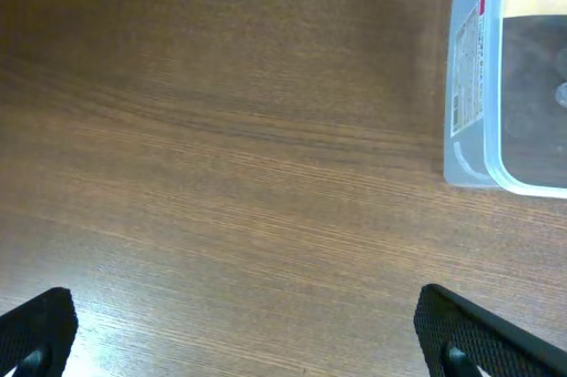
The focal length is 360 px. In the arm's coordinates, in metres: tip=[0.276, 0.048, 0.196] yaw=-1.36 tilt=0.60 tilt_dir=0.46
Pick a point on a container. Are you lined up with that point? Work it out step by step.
Container: at (525, 59)
Where the gripper would land if lowered vertically: (286, 249)
Gap right in the image ≈ 0.189 m
Gap up in the image ≈ 0.154 m
Image right, in the arm's axes = (cos(yaw), sin(yaw)) = (cos(-1.36), sin(-1.36)) = (0.209, -0.978)
Image up, in the arm's axes = (-sin(yaw), cos(yaw)) = (0.978, 0.209)
Move = gap right × image right + gap up × image up = 0.189 × (0.209, -0.978) + 0.154 × (0.978, 0.209) = (0.190, -0.153) m
New position = tip + move = (0.276, 0.048) + (0.190, -0.153) = (0.466, -0.105) m
Length of the move = √(0.190² + (-0.153)²) = 0.244 m
Lined up (within 0.02 m)? 0.244 ≥ 0.02, so no
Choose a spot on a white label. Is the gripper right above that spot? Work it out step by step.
White label: at (467, 107)
Where the gripper would land if lowered vertically: (286, 249)
Gap right in the image ≈ 0.119 m
Gap up in the image ≈ 0.097 m
Image right, in the arm's axes = (cos(yaw), sin(yaw)) = (cos(-1.36), sin(-1.36)) = (0.209, -0.978)
Image up, in the arm's axes = (-sin(yaw), cos(yaw)) = (0.978, 0.209)
Move = gap right × image right + gap up × image up = 0.119 × (0.209, -0.978) + 0.097 × (0.978, 0.209) = (0.120, -0.096) m
New position = tip + move = (0.276, 0.048) + (0.120, -0.096) = (0.396, -0.048) m
Length of the move = √(0.120² + (-0.096)²) = 0.154 m
Lined up (within 0.02 m)? 0.154 ≥ 0.02, so no
